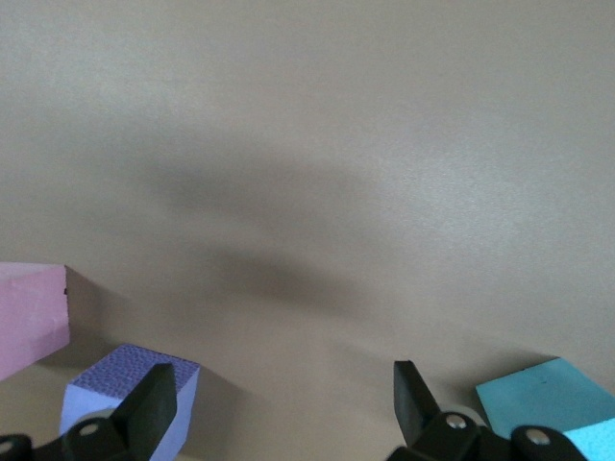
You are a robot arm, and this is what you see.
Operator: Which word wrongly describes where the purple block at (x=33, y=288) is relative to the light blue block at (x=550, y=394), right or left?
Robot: right
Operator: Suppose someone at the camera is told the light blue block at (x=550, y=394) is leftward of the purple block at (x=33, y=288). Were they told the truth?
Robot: no
